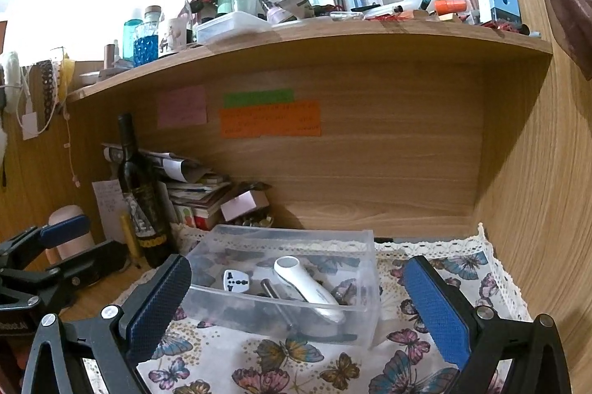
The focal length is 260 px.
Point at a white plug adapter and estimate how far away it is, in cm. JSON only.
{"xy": [237, 280], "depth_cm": 33.8}
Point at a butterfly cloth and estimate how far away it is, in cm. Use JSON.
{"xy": [287, 376], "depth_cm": 22.0}
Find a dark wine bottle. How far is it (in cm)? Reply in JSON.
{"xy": [142, 194], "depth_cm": 38.2}
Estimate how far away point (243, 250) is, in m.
0.453
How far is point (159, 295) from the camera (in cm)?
7.8
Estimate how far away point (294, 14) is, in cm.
20.9
